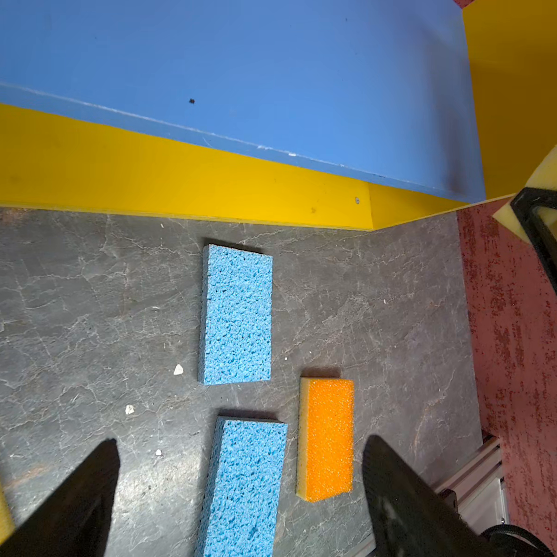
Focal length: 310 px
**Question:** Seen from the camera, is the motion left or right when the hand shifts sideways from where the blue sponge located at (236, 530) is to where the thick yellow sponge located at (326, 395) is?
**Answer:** right

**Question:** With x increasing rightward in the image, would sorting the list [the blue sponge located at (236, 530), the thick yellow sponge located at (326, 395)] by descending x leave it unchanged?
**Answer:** no

